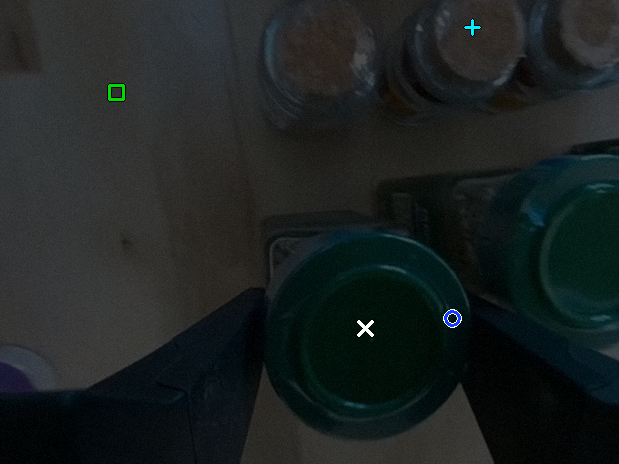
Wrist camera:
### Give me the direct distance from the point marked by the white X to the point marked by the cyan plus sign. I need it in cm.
approx. 10.3 cm

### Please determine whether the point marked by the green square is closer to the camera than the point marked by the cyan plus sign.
no

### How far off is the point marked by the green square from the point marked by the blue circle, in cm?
approx. 20.5 cm

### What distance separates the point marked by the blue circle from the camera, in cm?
approx. 8.5 cm

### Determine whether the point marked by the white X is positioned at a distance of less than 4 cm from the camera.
no

